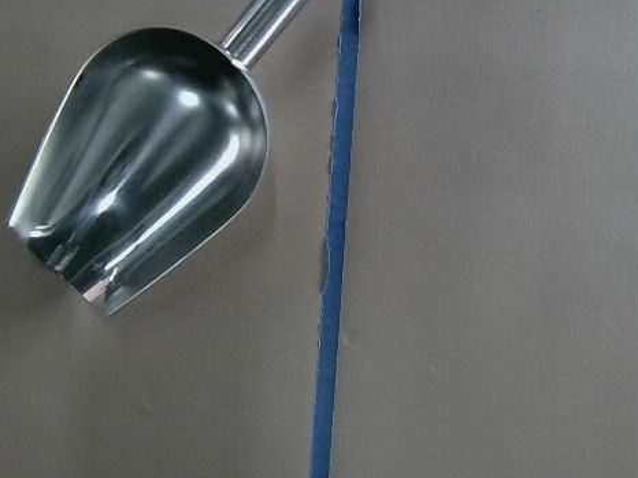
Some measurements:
point (49, 15) distance from viewpoint - 325 millimetres
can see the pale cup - False
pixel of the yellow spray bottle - No yellow spray bottle in this image
measured distance point (253, 334) to point (544, 39) - 216 millimetres
can see the scoop - True
